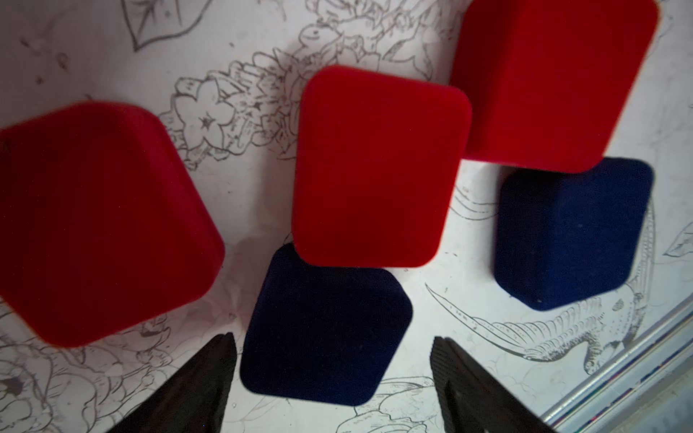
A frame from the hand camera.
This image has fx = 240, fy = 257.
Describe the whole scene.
Three red blocks and two dark navy blocks with rounded corners are spread over a pale patterned surface. Two dark gripper fingers reach in from the bottom edge. The picture is dim, and a pale straight edge or rim crosses the lower right corner.
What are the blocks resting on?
The blocks are on a white surface printed with floral line drawings.
Estimate the extra distance from the camera to the point at (146, 356) compared with the point at (154, 167).
Close to 4.0 cm.
Depth to the point at (93, 55), please.
I'd estimate 7.2 cm.
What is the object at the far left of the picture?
A red block with rounded corners
